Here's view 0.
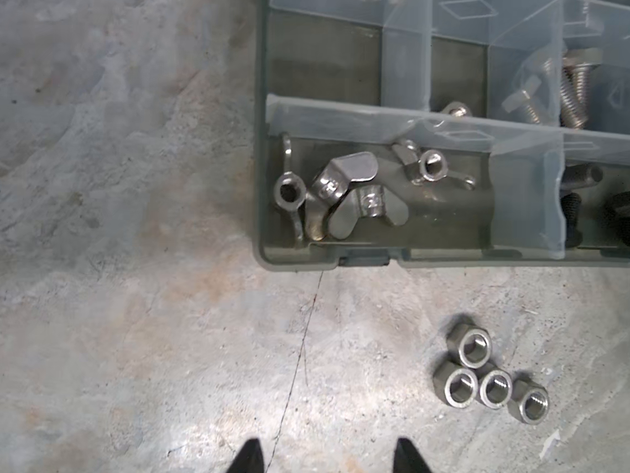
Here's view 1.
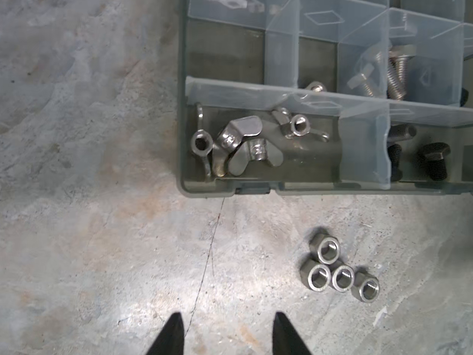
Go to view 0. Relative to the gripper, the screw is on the right.
